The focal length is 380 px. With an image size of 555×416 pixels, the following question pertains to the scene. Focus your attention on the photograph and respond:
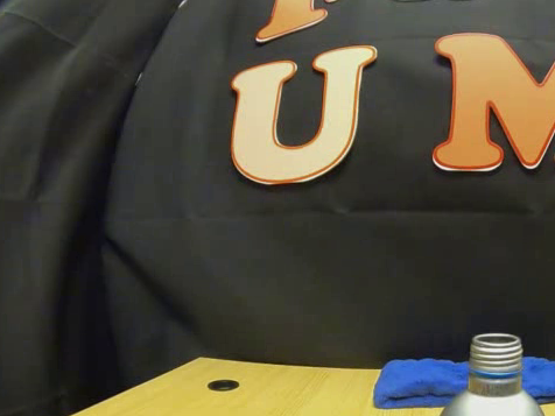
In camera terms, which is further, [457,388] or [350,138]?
[350,138]

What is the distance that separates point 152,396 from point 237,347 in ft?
0.804

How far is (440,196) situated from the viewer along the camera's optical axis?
22.08 inches

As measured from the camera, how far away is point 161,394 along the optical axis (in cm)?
52.4

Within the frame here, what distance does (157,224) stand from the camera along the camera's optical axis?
2.688 feet

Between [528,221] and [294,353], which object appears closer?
[528,221]

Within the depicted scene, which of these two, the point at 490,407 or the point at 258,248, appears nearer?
the point at 490,407

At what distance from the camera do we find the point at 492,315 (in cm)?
50.9

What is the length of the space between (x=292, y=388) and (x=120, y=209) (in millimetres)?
609

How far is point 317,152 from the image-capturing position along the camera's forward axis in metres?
0.672

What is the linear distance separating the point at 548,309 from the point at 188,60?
101.4 cm

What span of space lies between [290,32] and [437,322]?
756mm

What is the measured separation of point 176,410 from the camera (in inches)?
18.05

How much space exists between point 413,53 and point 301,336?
2.078 feet

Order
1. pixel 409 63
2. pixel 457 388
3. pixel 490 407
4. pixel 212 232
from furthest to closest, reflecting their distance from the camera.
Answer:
pixel 212 232 → pixel 409 63 → pixel 457 388 → pixel 490 407

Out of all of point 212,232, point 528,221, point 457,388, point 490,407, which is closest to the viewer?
point 490,407

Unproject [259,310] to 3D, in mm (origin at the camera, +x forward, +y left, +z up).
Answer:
(695, 42, -216)

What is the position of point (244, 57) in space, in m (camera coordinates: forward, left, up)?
(0.817, 0.112, 0.393)

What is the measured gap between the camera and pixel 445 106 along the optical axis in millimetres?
573

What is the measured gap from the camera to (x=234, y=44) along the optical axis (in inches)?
33.08

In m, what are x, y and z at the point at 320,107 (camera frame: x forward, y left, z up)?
(0.692, -0.067, 0.216)

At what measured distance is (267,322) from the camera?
68.6cm

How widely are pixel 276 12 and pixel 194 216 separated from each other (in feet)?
1.863
